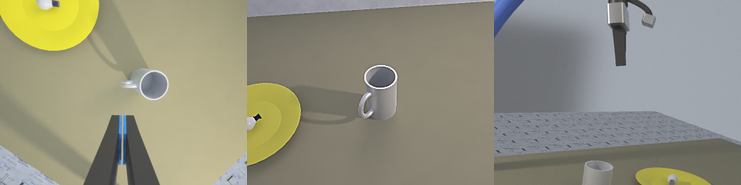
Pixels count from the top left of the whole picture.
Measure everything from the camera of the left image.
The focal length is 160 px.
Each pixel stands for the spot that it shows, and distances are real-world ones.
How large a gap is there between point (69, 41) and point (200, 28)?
1.148 ft

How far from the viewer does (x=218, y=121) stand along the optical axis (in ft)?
1.671

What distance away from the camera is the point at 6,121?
41.4 centimetres

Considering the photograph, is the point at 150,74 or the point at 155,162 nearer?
the point at 150,74

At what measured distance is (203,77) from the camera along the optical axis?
1.552ft

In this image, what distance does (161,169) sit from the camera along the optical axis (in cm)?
51.2

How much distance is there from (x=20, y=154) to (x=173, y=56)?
1.631ft

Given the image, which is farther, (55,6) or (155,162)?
(155,162)

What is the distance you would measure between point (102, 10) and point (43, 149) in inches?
15.73

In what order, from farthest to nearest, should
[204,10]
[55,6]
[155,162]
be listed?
[155,162]
[204,10]
[55,6]

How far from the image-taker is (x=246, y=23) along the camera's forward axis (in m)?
0.461

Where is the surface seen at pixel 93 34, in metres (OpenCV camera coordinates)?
(-0.076, -0.147, 0.405)

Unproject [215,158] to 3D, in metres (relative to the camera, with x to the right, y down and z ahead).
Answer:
(0.307, 0.223, 0.536)

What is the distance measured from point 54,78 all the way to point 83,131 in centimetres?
16.3

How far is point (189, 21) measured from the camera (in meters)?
0.435

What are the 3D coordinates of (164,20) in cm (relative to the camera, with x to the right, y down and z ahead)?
(11.0, -19.2, 42.4)

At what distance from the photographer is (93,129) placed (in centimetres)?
45.2

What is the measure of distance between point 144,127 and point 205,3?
1.253 feet

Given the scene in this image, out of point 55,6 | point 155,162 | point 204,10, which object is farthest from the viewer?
point 155,162

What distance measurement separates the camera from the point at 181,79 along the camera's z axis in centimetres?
46.4

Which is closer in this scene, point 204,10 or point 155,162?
point 204,10

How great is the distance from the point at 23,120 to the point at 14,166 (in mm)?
1313

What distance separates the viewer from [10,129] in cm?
41.9
